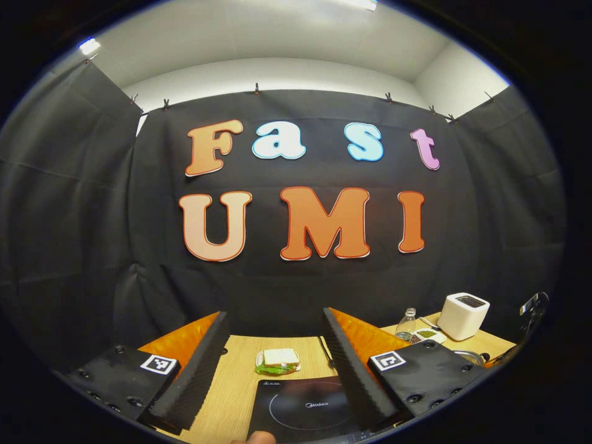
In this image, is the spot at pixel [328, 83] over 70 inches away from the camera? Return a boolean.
False
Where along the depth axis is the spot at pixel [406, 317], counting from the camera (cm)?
48.6 centimetres from the camera.
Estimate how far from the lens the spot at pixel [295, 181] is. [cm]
Its depth is about 73.1 centimetres.
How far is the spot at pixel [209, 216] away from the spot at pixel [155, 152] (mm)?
I'd say 489 millimetres.
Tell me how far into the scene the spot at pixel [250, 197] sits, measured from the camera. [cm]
Looks like 71.6 centimetres.
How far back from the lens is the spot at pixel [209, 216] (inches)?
Depth: 28.1 inches.
